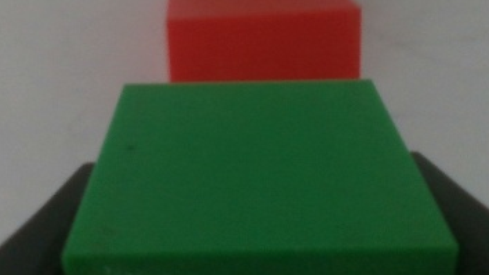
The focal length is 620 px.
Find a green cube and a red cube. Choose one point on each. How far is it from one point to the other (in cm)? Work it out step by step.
Green cube: pixel (259, 188), depth ≈ 9.0 cm
Red cube: pixel (263, 28), depth ≈ 16.3 cm
Gap across the image ≈ 2.6 cm
Depth gap = 16.3 - 9.0 = 7.3 cm
Straight-line distance = √(gap across the image² + depth gap²) = √(2.6² + 7.3²) = 7.7 cm
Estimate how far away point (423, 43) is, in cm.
21.5
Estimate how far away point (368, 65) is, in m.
0.21
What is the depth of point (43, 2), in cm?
19.8
